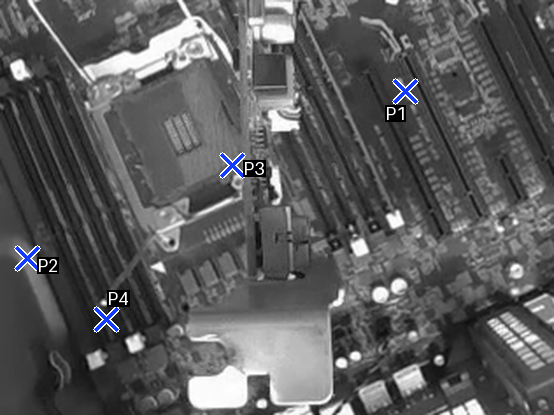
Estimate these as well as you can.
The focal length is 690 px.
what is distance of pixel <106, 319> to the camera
35.0 cm
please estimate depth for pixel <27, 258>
35.0 cm
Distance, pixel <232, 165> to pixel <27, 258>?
11.0 cm
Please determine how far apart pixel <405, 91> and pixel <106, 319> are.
18.4 cm
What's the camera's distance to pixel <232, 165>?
34.3 cm
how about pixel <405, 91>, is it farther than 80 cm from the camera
no
